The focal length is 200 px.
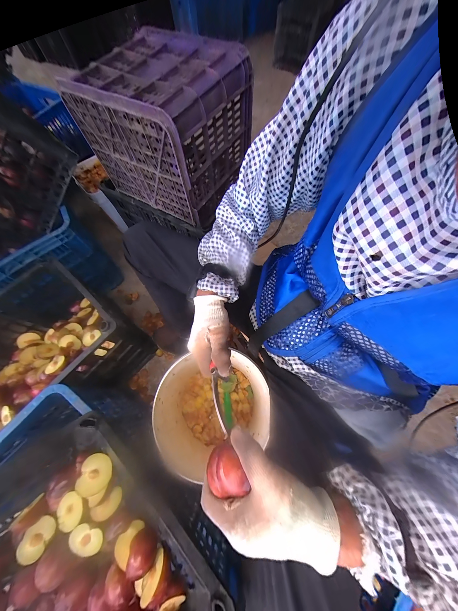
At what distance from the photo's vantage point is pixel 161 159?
46.0cm

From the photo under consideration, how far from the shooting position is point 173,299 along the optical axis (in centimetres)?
52.1

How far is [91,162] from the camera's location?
2.744 ft

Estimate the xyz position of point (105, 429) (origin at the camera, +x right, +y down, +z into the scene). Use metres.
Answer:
(-0.218, 0.218, 0.345)

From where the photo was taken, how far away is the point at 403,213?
110mm

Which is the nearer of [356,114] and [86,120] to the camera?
[356,114]

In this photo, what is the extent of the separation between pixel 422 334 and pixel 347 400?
20.0cm

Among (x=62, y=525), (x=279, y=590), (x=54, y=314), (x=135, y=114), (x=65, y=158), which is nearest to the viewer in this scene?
(x=279, y=590)

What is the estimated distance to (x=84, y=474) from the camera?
32.4 cm

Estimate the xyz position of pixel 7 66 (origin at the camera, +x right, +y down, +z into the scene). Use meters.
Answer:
(-0.959, -1.035, 0.848)

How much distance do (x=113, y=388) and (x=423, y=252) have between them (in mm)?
725

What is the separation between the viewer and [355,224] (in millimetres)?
128

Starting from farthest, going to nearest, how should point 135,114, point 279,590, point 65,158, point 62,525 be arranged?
1. point 65,158
2. point 135,114
3. point 62,525
4. point 279,590

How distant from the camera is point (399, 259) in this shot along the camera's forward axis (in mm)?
115

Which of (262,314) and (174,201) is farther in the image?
(174,201)

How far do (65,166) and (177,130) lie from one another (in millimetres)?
397

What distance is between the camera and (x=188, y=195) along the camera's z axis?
50.9 centimetres

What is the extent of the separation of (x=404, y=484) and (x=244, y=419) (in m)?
0.466

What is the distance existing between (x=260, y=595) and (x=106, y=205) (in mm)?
1116

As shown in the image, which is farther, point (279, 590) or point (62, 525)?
point (62, 525)

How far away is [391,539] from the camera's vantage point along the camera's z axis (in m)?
0.154

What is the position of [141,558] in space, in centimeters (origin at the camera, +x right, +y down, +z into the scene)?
(-13.2, 38.2, 29.5)

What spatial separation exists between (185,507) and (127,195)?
87.8cm
